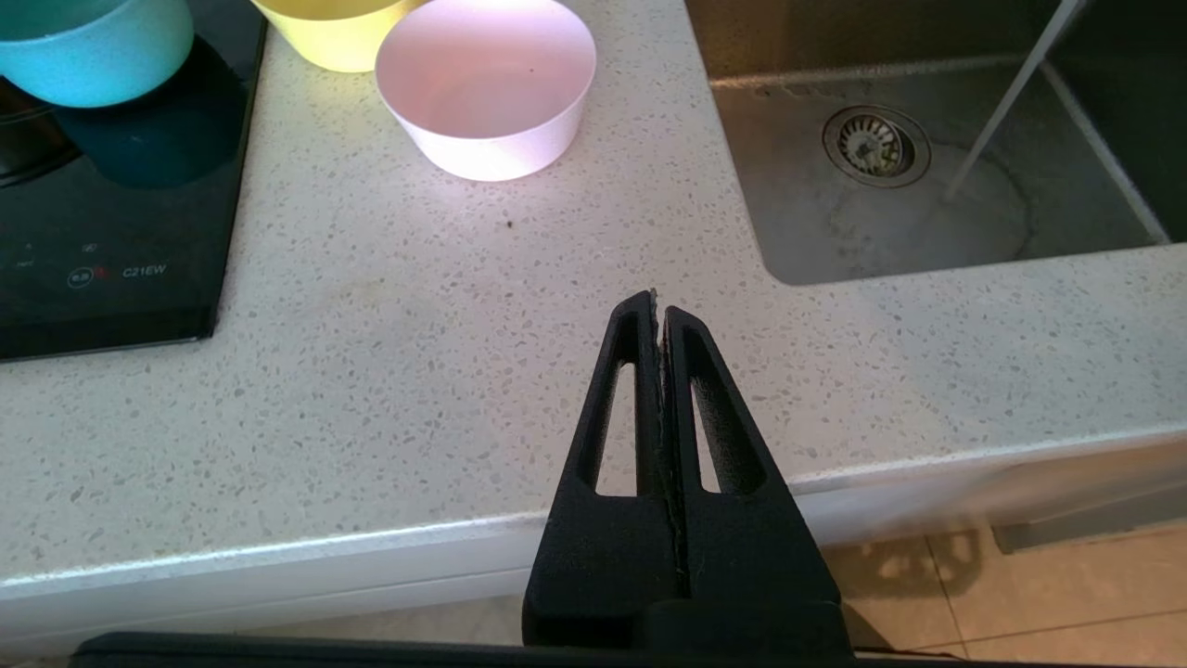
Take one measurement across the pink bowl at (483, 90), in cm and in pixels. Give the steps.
True size: about 11.7 cm
Edges: (378, 90), (588, 90)
Apparent size = 588 - 378 = 210 px
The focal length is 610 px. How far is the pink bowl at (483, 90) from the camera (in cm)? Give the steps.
Distance = focal length * true size / apparent size = 610 * 11.7 / 210 = 34.0 cm
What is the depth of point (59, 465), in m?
0.27
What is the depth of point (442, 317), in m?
0.31
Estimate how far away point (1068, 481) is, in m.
0.35
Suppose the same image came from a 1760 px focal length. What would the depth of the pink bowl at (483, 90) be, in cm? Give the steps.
Distance = focal length * true size / apparent size = 1760 * 11.7 / 210 = 98.1 cm
